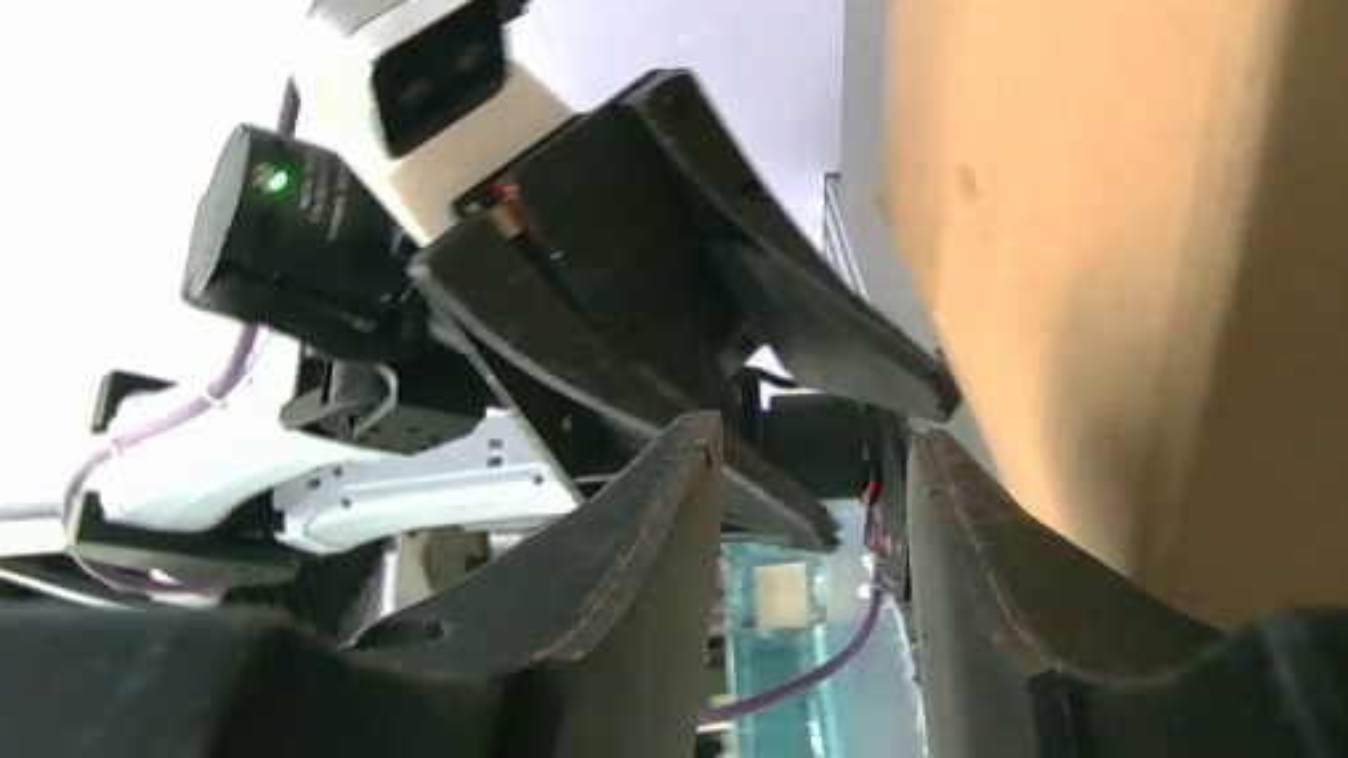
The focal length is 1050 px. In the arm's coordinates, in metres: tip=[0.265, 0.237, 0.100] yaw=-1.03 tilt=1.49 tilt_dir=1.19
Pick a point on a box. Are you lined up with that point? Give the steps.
Box: at (1285, 166)
Going straight down, the gripper lands at: (1049, 435)
Offset right in the image: about 0.055 m
Offset up in the image: about 0.031 m
Image right, in the arm's axes = (cos(yaw), sin(yaw)) = (cos(-1.03), sin(-1.03)) = (0.515, -0.857)
Image up, in the arm's axes = (-sin(yaw), cos(yaw)) = (0.857, 0.515)
Move = offset right * image right + offset up * image up = 0.055 * (0.515, -0.857) + 0.031 * (0.857, 0.515) = (0.055, -0.031) m
Goal = tip + move = (0.265, 0.237) + (0.055, -0.031) = (0.320, 0.206) m
Distance to move = sqrt(0.055^2 + (-0.031)^2) = 0.063 m
Lined up (within 0.02 m)? 0.063 >= 0.02, so no
